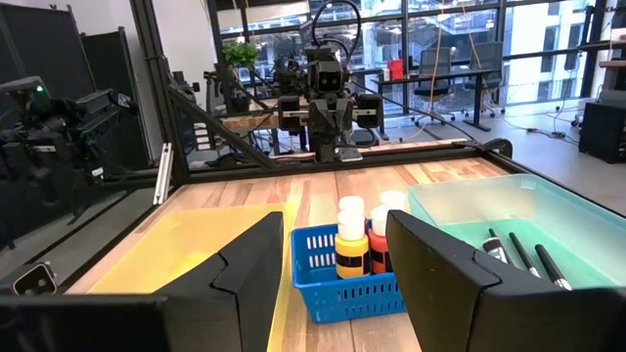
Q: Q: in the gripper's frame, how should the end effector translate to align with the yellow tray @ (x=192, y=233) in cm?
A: left by 18.5 / down by 18.7
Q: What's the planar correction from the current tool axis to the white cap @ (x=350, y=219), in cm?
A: right by 2.8 / down by 9.4
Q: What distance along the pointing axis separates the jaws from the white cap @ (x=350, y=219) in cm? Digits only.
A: 18.0
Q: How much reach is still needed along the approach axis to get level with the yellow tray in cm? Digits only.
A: 30.8
